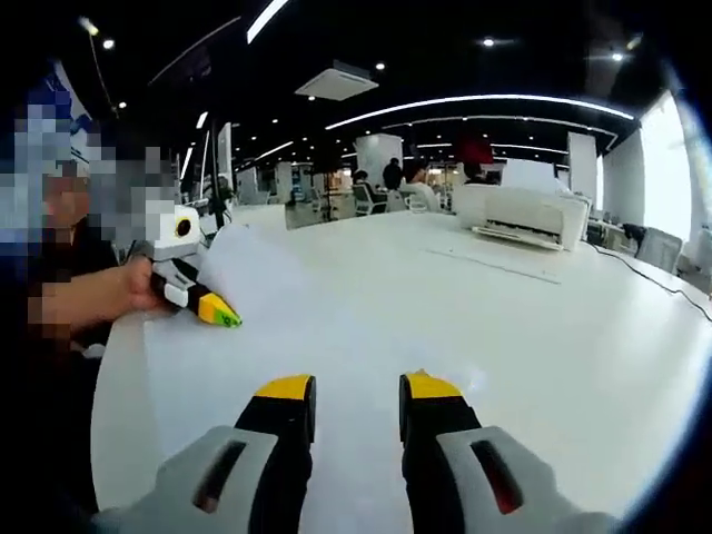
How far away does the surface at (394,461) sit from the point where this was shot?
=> 90 mm.
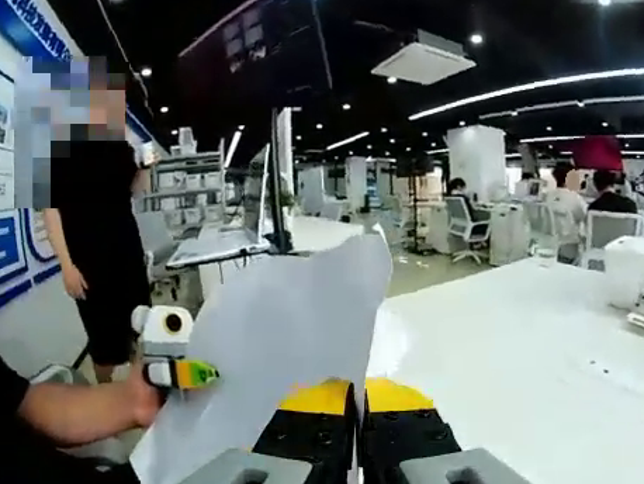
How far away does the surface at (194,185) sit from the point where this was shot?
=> 4546 mm.
